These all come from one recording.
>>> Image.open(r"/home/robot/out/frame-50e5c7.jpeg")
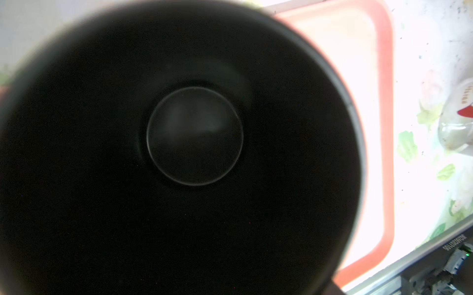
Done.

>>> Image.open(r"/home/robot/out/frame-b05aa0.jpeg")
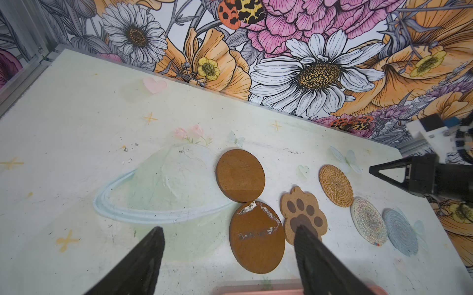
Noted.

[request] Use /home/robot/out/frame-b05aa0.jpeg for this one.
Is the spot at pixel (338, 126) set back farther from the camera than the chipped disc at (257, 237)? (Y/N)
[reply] Y.
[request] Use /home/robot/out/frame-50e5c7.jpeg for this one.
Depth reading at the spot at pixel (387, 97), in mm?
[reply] That's 156 mm.
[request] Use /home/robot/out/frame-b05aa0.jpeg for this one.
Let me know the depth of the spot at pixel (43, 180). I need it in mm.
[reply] It's roughly 241 mm from the lens.
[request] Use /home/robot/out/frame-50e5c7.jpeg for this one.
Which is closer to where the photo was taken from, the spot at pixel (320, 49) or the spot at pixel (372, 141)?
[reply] The spot at pixel (320, 49) is nearer.
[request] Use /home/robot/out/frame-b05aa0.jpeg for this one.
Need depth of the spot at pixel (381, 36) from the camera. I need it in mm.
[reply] I'd estimate 359 mm.
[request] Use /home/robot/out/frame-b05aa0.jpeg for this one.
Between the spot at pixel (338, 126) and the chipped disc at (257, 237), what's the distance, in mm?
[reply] I'd say 514 mm.
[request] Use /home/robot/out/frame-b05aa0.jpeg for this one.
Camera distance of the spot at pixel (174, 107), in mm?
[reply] 384 mm, roughly.
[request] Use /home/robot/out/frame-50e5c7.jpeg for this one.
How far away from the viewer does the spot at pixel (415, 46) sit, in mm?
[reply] 165 mm from the camera.
